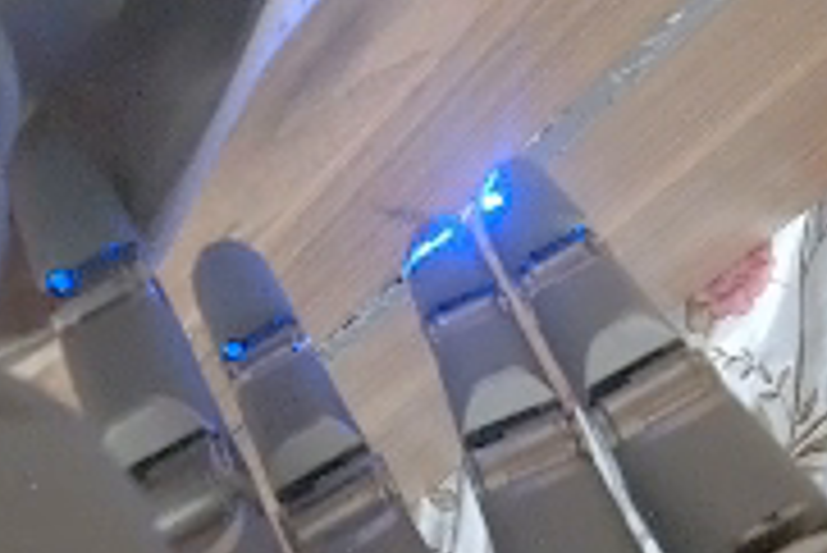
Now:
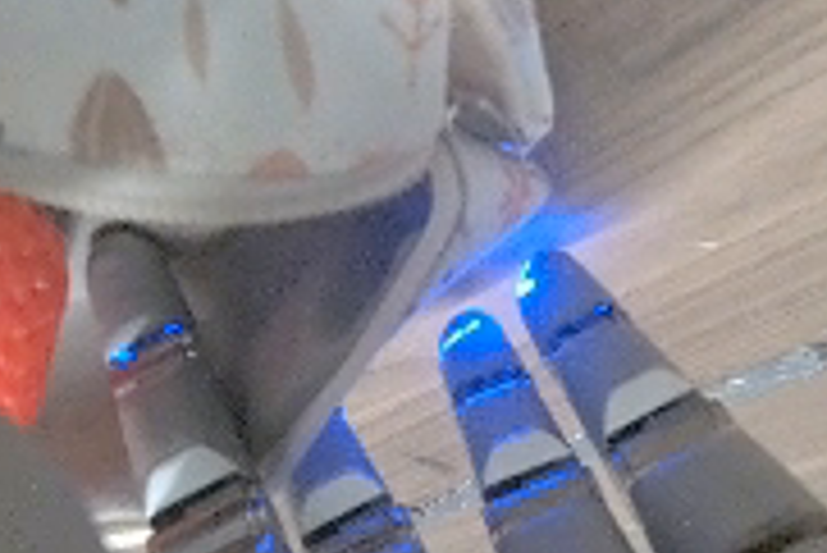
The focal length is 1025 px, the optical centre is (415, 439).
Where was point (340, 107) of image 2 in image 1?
moved
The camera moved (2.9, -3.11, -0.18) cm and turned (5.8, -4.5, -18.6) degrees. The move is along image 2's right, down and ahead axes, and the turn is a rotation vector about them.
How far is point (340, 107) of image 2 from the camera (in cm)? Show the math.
Same point in image 1: it moved, so can't triangulate
Depth ~ 9.7 cm
